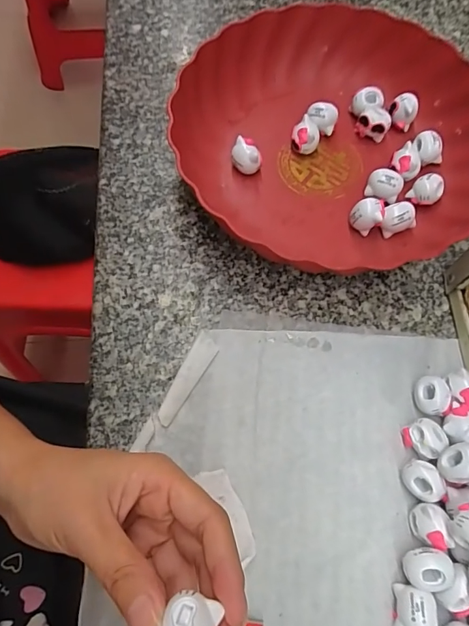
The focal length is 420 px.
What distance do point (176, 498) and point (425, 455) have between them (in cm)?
16.9

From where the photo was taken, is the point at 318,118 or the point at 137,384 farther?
the point at 318,118

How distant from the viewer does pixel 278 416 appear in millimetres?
277

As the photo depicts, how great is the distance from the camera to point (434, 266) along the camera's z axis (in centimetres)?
34.0

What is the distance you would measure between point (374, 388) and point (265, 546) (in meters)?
0.124

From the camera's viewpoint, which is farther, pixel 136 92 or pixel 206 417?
pixel 136 92

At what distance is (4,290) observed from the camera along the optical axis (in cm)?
60.0

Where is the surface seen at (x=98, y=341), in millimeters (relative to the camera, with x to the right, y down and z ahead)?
(-97, 21, 294)

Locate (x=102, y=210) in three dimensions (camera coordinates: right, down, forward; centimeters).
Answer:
(-10.6, -8.0, 34.0)

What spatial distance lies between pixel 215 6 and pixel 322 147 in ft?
0.684

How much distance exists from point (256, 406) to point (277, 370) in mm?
29

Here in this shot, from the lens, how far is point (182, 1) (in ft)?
1.513

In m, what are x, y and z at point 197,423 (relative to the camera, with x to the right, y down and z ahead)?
(-0.025, 0.074, 0.273)

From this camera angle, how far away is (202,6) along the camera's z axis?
456 millimetres

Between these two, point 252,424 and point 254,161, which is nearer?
point 252,424

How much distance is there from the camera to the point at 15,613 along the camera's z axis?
10.36 inches

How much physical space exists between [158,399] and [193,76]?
252mm

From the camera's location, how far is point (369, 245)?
34.4cm

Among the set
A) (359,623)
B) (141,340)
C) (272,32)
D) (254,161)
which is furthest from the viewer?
(272,32)

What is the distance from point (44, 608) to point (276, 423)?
20.6cm

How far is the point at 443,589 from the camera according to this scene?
0.228m

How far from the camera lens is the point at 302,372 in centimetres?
29.0

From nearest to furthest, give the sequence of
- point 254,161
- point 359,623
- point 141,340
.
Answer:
point 359,623
point 141,340
point 254,161
